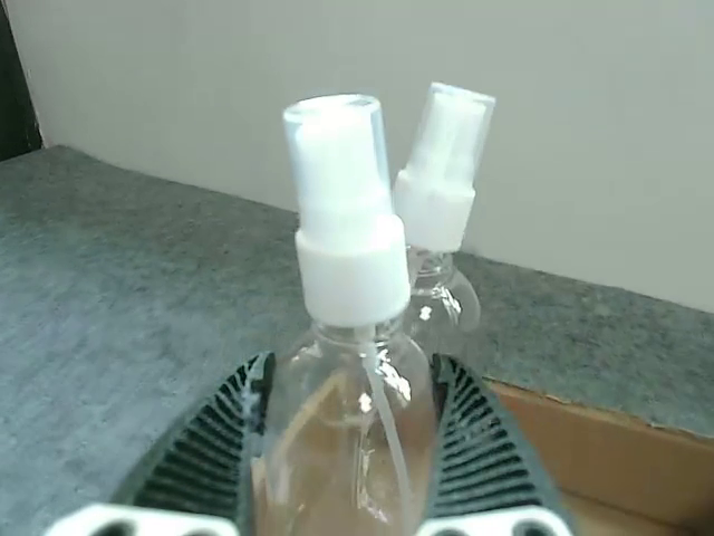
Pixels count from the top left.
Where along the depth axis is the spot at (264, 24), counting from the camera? Approximately 37.5 cm.
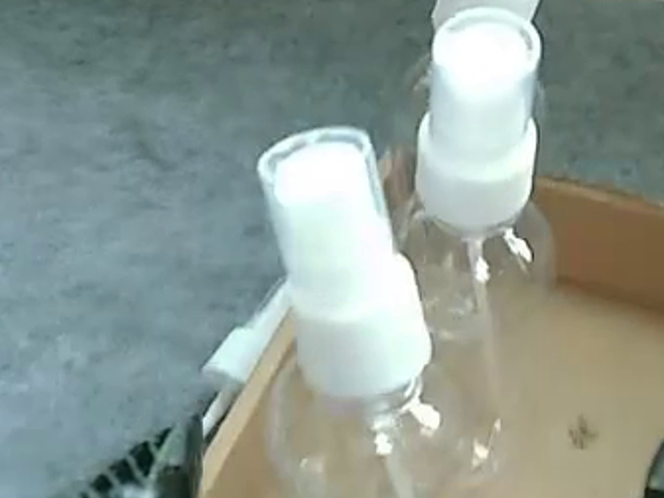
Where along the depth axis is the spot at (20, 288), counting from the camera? Approximately 30.9 cm.
